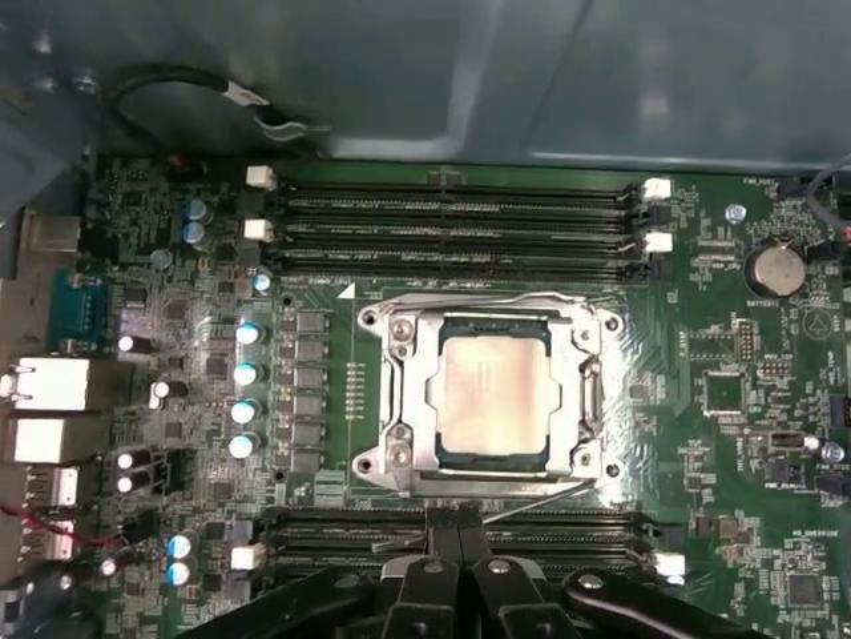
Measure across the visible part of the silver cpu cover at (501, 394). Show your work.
True size ≈ 8.3 cm
Edges: (382, 394), (603, 394)
Size in the image = 603 - 382 = 221 px
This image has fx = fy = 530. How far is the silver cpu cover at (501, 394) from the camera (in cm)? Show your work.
Depth = focal length · true size / size in the image = 530 · 8.3 / 221 = 19.9 cm
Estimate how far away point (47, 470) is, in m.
0.179
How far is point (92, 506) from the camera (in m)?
0.191
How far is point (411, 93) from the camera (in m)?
0.168
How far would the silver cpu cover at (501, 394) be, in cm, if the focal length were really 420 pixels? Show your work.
Depth = focal length · true size / size in the image = 420 · 8.3 / 221 = 15.8 cm
